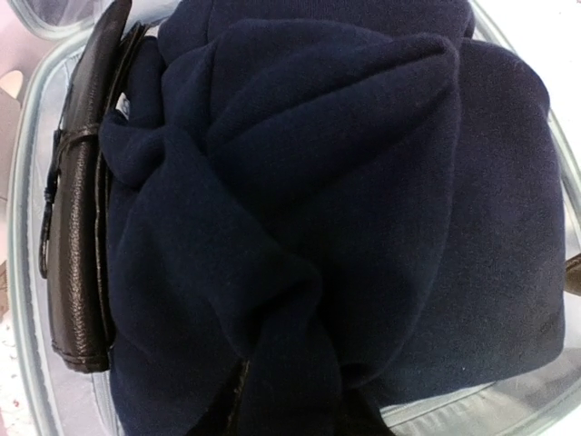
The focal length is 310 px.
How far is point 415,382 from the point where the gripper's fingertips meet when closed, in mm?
55

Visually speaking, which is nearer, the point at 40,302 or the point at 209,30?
the point at 209,30

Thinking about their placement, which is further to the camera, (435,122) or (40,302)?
(40,302)

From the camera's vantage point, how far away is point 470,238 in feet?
0.303

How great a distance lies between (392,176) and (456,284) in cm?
4.5

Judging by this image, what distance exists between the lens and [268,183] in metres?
0.093

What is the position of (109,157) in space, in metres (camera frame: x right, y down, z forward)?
(-0.073, -0.023, 0.111)

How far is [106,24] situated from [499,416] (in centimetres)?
34.9

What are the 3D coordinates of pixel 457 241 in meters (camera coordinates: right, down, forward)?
(0.057, 0.009, 0.094)

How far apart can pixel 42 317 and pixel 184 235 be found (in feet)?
0.596

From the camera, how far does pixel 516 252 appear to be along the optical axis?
8.9 cm

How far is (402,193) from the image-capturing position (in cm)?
8.7

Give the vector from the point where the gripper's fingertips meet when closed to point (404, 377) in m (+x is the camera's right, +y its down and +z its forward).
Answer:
(0.045, 0.012, 0.010)

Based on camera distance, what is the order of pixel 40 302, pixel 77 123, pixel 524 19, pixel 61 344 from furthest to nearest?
pixel 524 19, pixel 40 302, pixel 77 123, pixel 61 344

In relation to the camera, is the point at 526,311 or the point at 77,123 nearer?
the point at 526,311

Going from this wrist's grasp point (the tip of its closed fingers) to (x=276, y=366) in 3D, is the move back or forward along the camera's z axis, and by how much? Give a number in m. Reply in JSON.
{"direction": "back", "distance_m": 0.029}

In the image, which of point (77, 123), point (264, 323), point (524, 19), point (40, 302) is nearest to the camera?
point (264, 323)

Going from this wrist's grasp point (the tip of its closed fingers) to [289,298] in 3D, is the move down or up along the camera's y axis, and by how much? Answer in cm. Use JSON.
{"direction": "up", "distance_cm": 3.1}

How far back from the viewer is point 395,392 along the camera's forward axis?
0.358 ft

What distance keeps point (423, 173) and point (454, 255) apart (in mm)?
32

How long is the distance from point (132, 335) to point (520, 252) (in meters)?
0.143

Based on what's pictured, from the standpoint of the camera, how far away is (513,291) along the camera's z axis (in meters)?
0.090

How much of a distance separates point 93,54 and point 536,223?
9.01 inches

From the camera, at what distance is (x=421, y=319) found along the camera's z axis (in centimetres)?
9.6

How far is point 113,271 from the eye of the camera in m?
0.101

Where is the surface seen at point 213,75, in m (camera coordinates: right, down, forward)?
(-0.026, -0.048, 0.099)

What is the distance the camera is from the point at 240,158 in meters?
0.093
